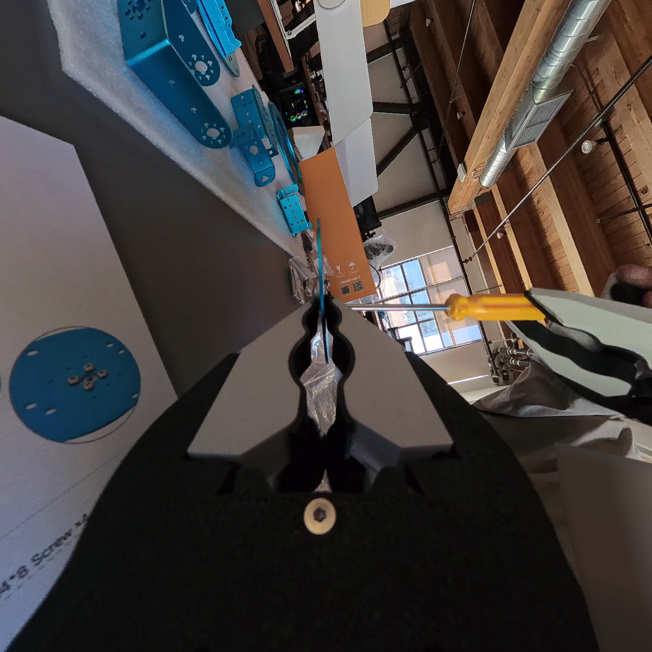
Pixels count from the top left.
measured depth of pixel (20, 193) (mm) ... 83
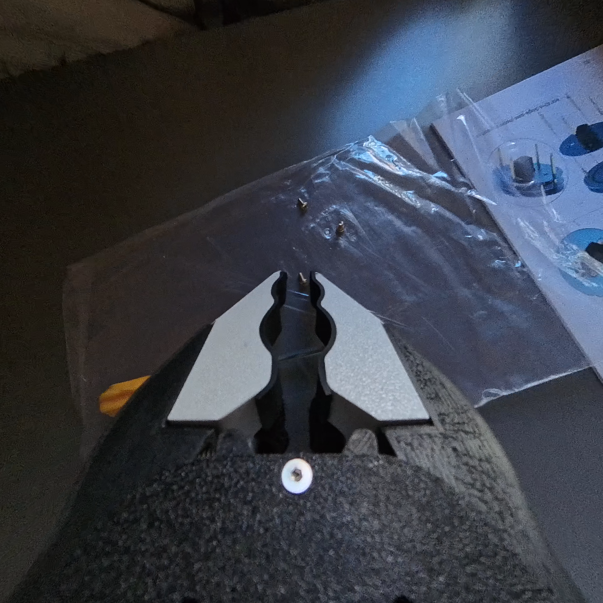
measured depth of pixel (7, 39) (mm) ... 185
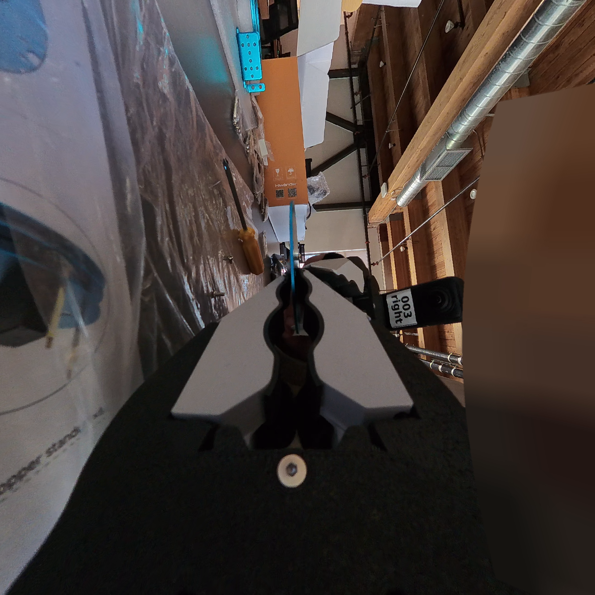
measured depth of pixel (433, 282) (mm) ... 250
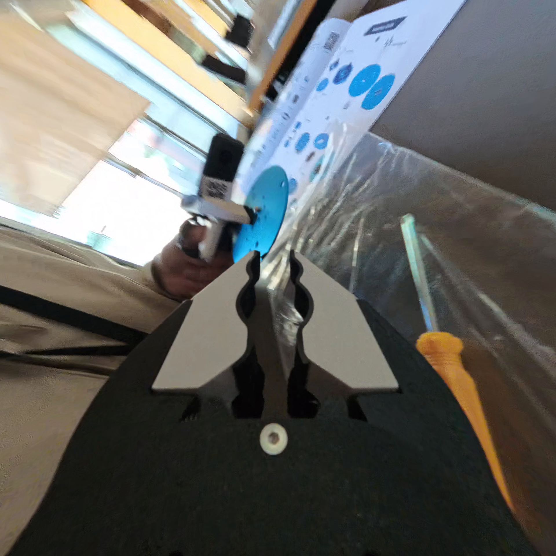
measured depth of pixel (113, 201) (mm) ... 2240
